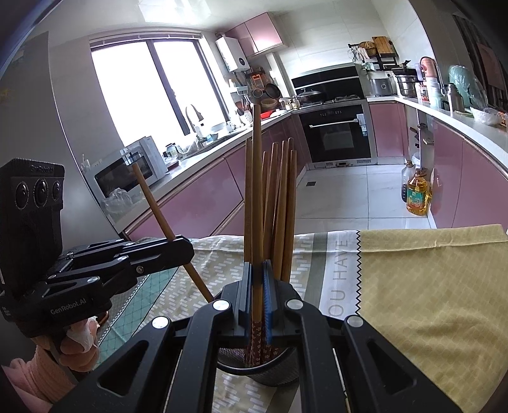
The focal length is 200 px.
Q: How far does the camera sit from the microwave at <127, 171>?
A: 0.78 m.
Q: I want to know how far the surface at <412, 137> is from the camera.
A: 1.25 m.
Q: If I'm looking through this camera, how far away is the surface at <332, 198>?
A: 1.73 m.
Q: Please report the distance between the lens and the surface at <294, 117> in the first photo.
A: 2.04 m.
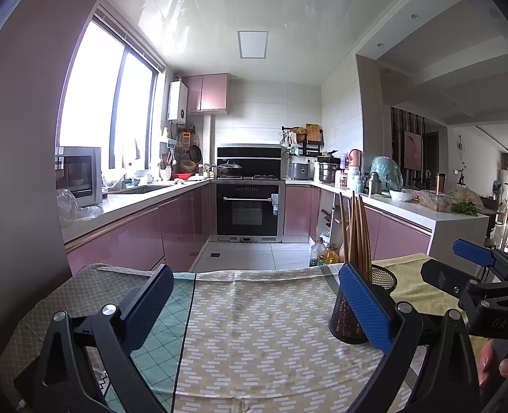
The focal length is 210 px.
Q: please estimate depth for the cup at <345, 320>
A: 0.24 m.
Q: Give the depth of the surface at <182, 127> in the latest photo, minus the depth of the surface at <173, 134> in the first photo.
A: 1.12 m.
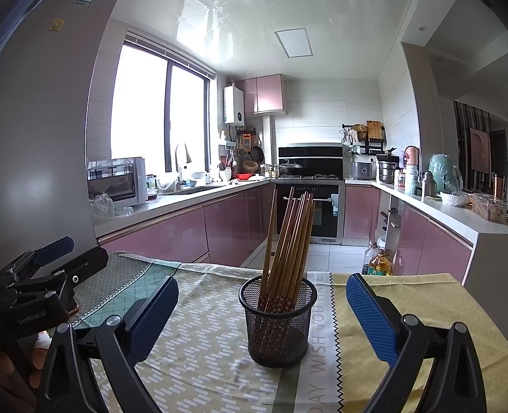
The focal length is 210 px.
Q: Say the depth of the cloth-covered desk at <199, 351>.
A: 0.23 m.
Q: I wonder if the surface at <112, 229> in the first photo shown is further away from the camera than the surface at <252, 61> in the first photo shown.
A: Nope.
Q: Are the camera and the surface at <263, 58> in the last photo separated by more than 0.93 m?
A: Yep.
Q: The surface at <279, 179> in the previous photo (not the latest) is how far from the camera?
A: 2.58 m.
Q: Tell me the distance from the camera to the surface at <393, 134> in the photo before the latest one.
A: 2.84 m.
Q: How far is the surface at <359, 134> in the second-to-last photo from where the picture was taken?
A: 1.75 m.
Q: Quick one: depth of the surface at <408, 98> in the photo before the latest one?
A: 2.36 m.
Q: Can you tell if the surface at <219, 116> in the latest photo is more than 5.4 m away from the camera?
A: Nope.
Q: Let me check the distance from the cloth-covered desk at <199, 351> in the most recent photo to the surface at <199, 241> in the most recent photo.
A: 1.04 m.
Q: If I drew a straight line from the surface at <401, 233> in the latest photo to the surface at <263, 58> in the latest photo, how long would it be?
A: 2.32 m.
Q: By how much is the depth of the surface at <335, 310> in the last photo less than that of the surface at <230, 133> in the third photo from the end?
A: 1.57 m.
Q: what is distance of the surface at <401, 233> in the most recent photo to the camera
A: 1.13 m.
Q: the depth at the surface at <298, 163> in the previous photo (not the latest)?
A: 2.88 m.
